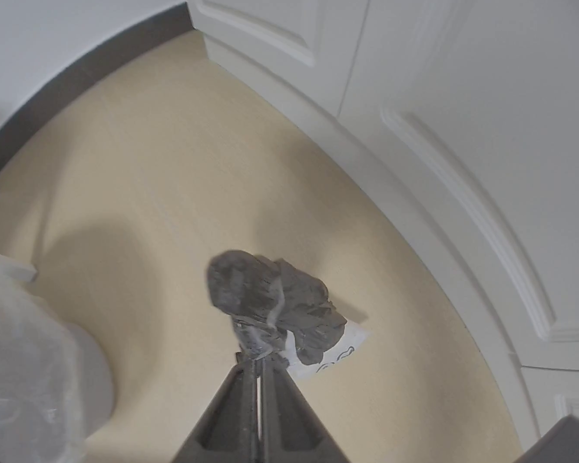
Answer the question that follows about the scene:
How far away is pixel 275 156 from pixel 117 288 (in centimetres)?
31.9

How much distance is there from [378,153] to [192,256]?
270 millimetres

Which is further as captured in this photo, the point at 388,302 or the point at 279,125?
the point at 279,125

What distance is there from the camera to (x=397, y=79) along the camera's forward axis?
0.176 m

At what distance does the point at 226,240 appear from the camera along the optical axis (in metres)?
0.301

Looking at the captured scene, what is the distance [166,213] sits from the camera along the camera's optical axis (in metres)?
0.307

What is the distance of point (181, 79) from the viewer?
0.418 meters

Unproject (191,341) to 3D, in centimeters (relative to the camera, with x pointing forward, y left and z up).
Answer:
(25.1, 12.4, -14.2)

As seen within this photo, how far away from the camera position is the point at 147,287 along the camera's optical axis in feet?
0.881

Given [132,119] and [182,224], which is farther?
[132,119]

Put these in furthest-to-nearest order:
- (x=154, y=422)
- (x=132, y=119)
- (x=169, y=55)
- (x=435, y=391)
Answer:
(x=169, y=55) → (x=132, y=119) → (x=435, y=391) → (x=154, y=422)

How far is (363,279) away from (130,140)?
474 mm

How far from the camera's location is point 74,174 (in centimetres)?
31.9

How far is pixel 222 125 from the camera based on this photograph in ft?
1.219

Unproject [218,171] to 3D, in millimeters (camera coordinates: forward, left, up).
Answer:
(338, 109, 96)

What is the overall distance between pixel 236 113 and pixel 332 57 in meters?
0.227

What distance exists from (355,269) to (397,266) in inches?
2.62

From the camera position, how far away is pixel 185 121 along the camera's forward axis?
37.2 centimetres

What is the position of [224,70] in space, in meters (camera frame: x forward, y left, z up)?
(0.431, 0.132, 0.364)

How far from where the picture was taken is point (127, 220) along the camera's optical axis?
0.978 ft

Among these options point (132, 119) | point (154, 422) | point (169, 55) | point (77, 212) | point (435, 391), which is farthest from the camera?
point (169, 55)

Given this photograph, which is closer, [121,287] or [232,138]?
[121,287]

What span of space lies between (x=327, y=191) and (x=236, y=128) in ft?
0.632
